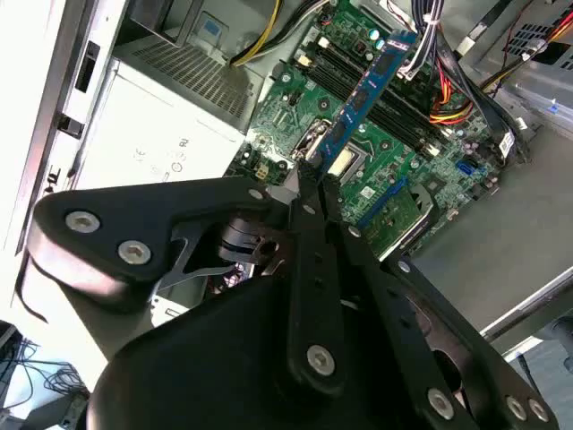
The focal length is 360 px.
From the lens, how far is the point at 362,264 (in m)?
0.10

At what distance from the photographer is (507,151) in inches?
10.75

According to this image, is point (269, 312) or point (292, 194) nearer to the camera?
point (269, 312)

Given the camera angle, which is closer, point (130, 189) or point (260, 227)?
point (130, 189)

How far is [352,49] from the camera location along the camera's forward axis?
11.91 inches

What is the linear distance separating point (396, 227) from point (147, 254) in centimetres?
29.5

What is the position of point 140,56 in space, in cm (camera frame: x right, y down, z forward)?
(-8.3, -8.9, 20.2)

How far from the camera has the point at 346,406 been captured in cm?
6.5

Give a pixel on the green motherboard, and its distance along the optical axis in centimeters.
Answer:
(402, 170), 36.7 centimeters

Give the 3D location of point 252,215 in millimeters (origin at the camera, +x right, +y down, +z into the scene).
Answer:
(-10, 1, 110)

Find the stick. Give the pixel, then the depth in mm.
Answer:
[368, 85], 158 mm

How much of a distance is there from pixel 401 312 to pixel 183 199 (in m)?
0.06

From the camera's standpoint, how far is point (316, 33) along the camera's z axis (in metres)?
0.30

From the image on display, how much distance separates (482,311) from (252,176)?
251mm

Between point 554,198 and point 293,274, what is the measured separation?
31.8cm

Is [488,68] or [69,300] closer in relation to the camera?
[69,300]

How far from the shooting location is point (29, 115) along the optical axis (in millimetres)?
184

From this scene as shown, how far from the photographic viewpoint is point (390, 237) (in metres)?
0.34

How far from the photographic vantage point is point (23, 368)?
6.171 ft
